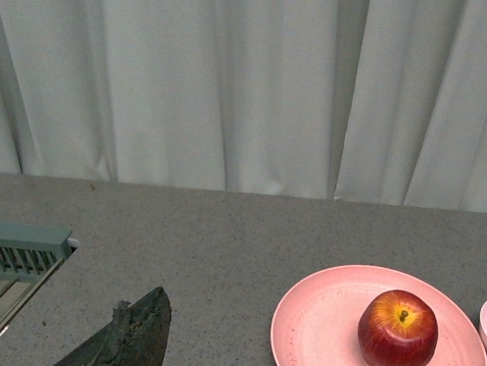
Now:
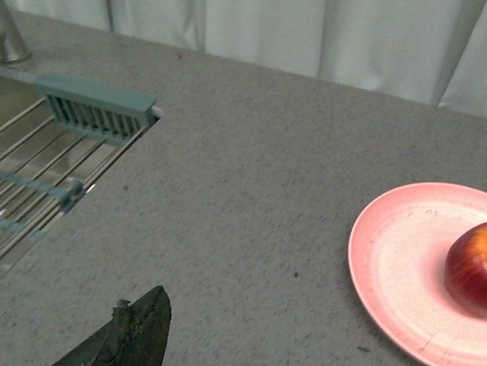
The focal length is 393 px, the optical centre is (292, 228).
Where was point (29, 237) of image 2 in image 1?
out of view
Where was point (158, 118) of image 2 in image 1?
[74, 248]
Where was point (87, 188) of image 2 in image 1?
[0, 331]
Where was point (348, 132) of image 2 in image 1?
[259, 234]
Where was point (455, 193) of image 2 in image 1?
[357, 272]
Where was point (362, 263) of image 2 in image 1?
[286, 352]
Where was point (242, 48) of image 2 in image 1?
[152, 174]
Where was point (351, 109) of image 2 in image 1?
[259, 213]
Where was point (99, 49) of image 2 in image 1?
[9, 191]
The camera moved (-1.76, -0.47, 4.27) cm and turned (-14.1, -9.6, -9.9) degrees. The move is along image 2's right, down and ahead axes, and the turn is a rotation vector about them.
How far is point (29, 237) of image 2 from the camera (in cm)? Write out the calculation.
Match in image 1: out of view, so can't triangulate
Estimated depth ≈ 45.4 cm
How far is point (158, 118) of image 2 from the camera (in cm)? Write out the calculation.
Match in image 1: (74, 248)
Lens distortion: small
Corrected for the turn = (74, 248) rotated by (14.1, 9.6, 9.9) degrees = (157, 122)
Parallax in y = 122 − 118 = 4 px, too small to triangulate
Estimated depth ≈ 59.5 cm
